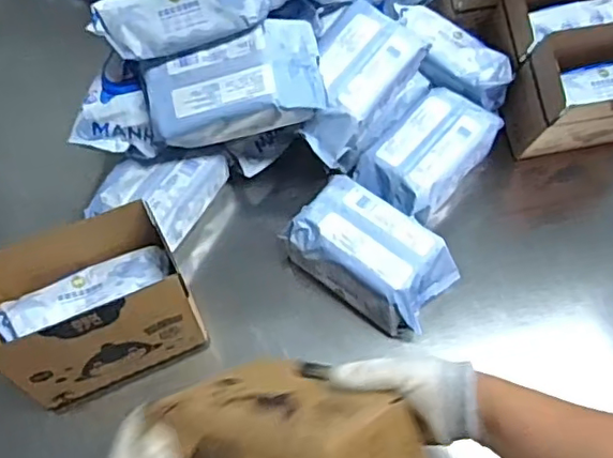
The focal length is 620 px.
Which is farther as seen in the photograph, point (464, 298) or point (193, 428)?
point (464, 298)

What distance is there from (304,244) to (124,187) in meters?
0.223

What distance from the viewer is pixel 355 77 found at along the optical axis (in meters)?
0.721

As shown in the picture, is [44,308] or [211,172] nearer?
[44,308]

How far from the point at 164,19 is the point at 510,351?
537mm

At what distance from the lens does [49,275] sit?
0.664 m

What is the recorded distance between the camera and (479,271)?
78.0 centimetres

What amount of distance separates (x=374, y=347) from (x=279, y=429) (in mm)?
265

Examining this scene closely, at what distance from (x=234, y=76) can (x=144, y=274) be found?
23.4 centimetres

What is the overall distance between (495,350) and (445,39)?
404 millimetres

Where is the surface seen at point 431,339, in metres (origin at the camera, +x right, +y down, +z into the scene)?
(0.150, 0.133, 0.742)

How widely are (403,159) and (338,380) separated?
0.313m

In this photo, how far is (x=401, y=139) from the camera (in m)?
0.775

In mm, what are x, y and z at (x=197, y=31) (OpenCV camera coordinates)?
(-116, -212, 665)

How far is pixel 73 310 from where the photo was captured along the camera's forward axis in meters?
0.639

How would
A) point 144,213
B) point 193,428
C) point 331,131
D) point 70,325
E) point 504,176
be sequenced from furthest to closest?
1. point 504,176
2. point 331,131
3. point 144,213
4. point 70,325
5. point 193,428

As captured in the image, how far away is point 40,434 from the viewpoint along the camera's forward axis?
69.5 cm

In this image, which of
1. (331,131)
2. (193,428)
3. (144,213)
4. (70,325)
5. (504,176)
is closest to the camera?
(193,428)

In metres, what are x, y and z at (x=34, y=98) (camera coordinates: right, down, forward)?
(-0.383, -0.184, 0.886)

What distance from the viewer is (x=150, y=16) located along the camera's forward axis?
2.166 ft

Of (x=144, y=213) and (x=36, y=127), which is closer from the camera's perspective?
(x=144, y=213)

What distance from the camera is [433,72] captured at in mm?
806

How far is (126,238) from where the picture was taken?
0.663m
